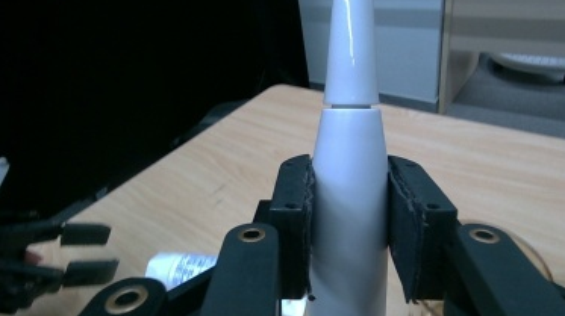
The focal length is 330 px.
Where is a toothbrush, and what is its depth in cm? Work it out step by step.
Pixel: (347, 185)
Opposite edges: (313, 161), (387, 162)
Apparent size = √((387 − 313)² + (162 − 161)²) = 74 px
Real size ≈ 2.1 cm
Depth = focal length × real size / apparent size = 330 × 2.1 / 74 = 9.4 cm
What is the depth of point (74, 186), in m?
1.05
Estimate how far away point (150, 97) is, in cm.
119.1
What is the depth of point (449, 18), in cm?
129.0
